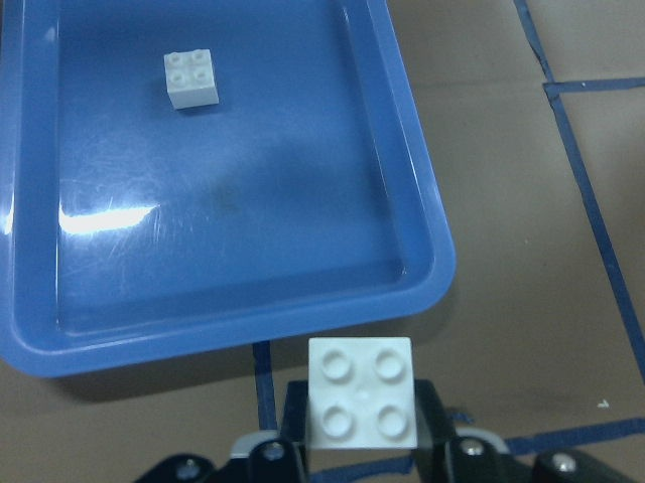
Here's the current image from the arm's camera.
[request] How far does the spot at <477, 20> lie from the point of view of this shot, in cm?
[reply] I'd say 37.9 cm.
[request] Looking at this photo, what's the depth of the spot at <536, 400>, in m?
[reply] That's 0.282 m.
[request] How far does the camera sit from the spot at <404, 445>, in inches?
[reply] Roughly 5.4 in.
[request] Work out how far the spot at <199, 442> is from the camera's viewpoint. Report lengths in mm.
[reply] 265 mm or so.
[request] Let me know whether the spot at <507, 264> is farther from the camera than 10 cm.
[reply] yes
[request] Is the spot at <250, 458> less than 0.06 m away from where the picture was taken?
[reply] no
